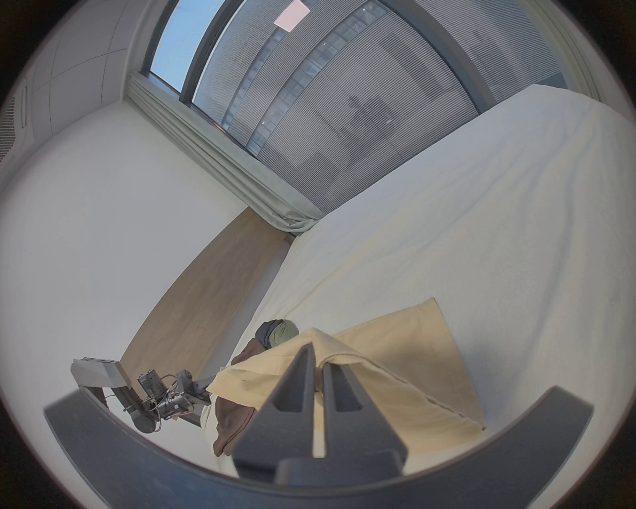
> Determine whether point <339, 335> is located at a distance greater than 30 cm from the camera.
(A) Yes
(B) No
A
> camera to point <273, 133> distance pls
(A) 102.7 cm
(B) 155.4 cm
A
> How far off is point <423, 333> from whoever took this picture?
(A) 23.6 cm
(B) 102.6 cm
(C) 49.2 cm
A
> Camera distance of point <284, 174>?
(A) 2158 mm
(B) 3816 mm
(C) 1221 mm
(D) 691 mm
C
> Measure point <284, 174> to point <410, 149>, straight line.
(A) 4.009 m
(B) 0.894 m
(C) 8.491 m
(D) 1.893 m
B
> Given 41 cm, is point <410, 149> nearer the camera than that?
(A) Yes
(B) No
B
